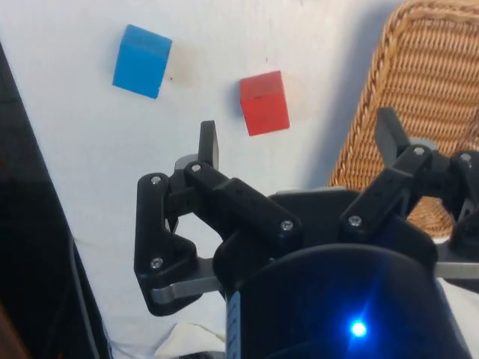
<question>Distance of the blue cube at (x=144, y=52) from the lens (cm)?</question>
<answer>The blue cube at (x=144, y=52) sits about 46.5 centimetres away.</answer>
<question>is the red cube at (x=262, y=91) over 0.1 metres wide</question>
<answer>no</answer>
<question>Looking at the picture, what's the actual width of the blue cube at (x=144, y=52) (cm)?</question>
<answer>The blue cube at (x=144, y=52): about 4.8 centimetres.</answer>
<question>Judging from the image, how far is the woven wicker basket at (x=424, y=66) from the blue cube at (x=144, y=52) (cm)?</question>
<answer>Just about 30.5 centimetres.</answer>
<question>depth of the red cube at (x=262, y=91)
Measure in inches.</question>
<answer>Looks like 19.7 inches.</answer>
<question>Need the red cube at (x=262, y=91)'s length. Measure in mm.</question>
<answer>That's around 67 millimetres.</answer>
